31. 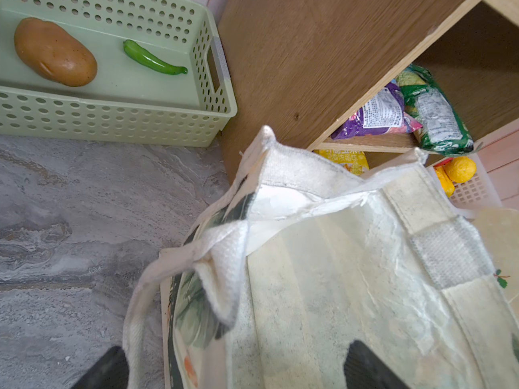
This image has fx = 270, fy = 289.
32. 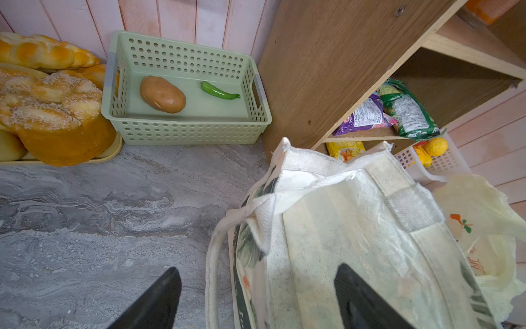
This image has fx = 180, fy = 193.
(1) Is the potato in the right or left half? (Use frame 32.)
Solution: Left
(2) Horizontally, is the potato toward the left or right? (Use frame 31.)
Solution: Left
